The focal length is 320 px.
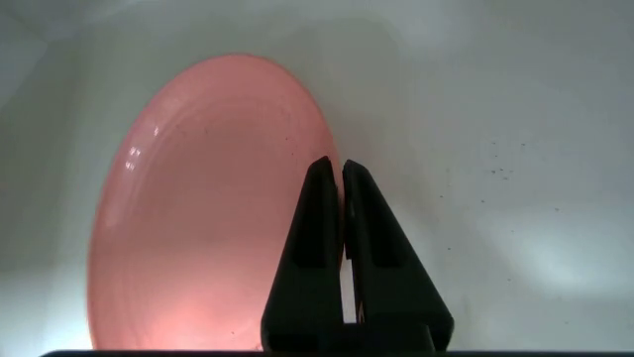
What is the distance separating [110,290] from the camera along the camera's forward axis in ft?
0.563

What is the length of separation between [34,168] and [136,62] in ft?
0.464

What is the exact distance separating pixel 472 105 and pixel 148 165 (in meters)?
0.171

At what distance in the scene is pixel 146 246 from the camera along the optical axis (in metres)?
0.175

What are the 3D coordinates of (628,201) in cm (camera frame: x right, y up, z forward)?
(10.2, -0.7, 10.3)

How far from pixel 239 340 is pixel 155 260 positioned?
6.7cm

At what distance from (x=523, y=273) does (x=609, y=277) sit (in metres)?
0.022

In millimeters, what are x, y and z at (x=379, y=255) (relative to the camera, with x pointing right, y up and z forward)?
(17, -19, 82)

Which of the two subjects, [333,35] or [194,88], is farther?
[333,35]

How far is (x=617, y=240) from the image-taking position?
0.329ft

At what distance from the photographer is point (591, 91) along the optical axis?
0.124 metres

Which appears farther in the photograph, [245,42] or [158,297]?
[245,42]

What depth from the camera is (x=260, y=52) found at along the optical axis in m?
0.231

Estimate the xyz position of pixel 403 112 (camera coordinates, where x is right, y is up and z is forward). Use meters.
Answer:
(0.043, 0.032, 0.156)

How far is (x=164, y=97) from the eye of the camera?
17.7 cm

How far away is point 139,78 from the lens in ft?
0.948

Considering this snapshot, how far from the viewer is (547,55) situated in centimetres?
13.9

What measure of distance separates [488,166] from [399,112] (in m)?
0.049

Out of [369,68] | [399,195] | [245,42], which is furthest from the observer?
[245,42]

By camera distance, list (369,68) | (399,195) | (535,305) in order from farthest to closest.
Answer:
(369,68)
(399,195)
(535,305)

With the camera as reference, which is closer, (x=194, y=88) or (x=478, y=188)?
(x=478, y=188)

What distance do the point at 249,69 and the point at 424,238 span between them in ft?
0.341

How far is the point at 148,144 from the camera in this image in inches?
7.21
